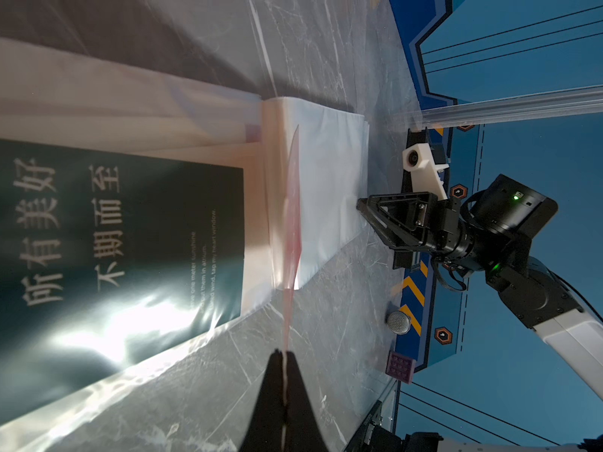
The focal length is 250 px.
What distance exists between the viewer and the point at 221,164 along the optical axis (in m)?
0.143

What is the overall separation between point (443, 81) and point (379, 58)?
0.382 m

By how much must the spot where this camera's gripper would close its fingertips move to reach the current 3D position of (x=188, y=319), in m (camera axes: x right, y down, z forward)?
(-0.055, -0.001, 0.038)

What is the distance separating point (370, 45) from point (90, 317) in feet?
1.397

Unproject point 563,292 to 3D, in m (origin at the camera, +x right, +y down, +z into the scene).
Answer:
(0.317, 0.076, 0.333)

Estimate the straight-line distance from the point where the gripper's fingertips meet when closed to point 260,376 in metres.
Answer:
0.150

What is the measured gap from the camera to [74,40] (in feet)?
0.312

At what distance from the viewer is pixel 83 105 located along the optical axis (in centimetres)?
9.4

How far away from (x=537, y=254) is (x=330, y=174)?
0.703 metres

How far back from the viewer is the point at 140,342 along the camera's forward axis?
11.4cm

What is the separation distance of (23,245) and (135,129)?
0.193 ft

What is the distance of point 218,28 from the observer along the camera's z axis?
151mm

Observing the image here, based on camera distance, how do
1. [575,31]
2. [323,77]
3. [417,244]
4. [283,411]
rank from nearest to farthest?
[283,411] → [323,77] → [417,244] → [575,31]

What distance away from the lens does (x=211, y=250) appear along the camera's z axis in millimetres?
140

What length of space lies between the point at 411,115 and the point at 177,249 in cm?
65.3

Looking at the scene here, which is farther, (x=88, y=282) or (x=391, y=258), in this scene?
(x=391, y=258)

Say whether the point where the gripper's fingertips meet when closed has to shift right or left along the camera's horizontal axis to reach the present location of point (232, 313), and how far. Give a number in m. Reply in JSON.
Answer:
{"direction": "left", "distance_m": 0.038}

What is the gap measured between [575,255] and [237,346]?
81.9 centimetres

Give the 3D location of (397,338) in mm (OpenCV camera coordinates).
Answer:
(268, 299, 748)

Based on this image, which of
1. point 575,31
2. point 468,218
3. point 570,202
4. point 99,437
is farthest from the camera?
point 570,202

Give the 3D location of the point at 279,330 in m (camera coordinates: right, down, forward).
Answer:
(-0.022, 0.092, 0.239)

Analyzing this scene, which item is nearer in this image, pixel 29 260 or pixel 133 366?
pixel 29 260

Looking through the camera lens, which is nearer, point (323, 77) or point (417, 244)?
point (323, 77)

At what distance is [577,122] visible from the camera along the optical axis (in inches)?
26.14

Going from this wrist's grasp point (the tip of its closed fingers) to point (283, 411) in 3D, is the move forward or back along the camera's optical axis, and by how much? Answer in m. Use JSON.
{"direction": "back", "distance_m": 0.029}

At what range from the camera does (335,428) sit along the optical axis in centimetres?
39.2

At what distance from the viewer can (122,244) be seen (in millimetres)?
104
